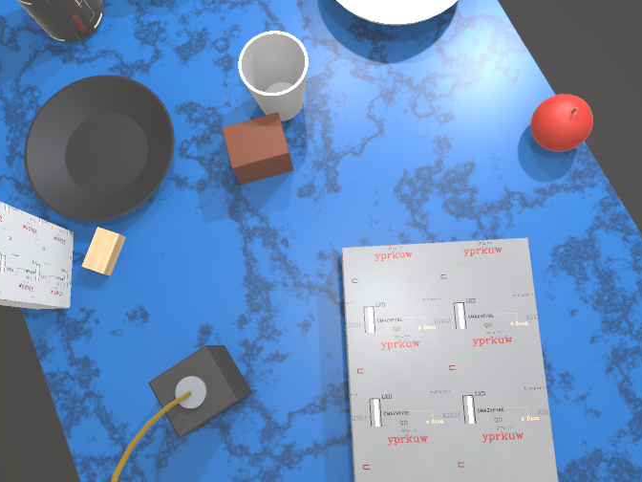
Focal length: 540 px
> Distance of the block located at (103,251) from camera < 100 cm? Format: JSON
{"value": true}
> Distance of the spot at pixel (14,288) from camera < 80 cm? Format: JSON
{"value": true}
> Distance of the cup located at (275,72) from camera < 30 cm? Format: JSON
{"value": false}
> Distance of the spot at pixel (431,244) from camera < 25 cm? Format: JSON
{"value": false}
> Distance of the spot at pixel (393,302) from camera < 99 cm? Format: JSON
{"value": true}
